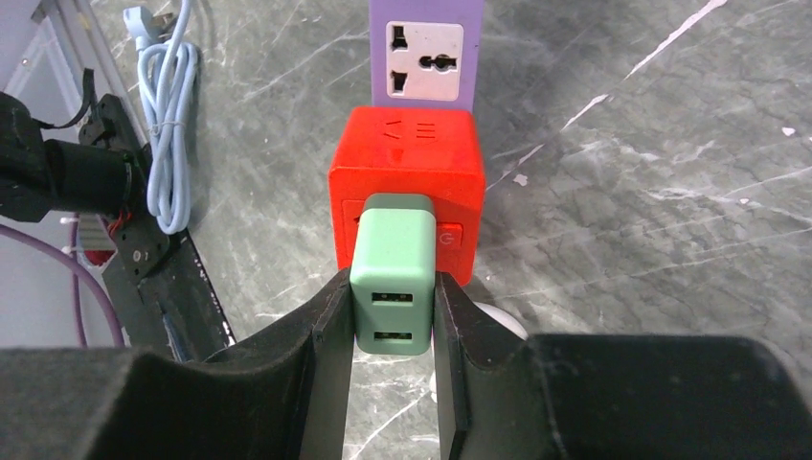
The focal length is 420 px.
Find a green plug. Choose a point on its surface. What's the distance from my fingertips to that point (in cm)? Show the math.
Where the fingertips would meet: pixel (397, 280), depth: about 14.9 cm
Green plug: pixel (395, 249), depth: about 13.0 cm
Ahead = object depth - fingertip depth = 13.0 - 14.9 = -1.9 cm
Right of the fingertips: about 0.0 cm
Down from the fingertips: about -1.2 cm
Distance = sqrt(ahead^2 + right^2 + down^2) = sqrt((-1.9)^2 + 0.0^2 + (-1.2)^2) = 2.2 cm
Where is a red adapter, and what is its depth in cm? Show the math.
Position in the image: (407, 152)
Edge pixels: (328, 180), (482, 200)
Size in pixels = sqrt((482 - 328)^2 + (200 - 180)^2) = 155 px
Real size: about 5.8 cm
Distance from the camera = focal length * real size / size in pixels = 420 * 5.8 / 155 = 15.7 cm
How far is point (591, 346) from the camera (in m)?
0.03
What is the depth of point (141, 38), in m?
0.38
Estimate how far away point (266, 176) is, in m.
0.33
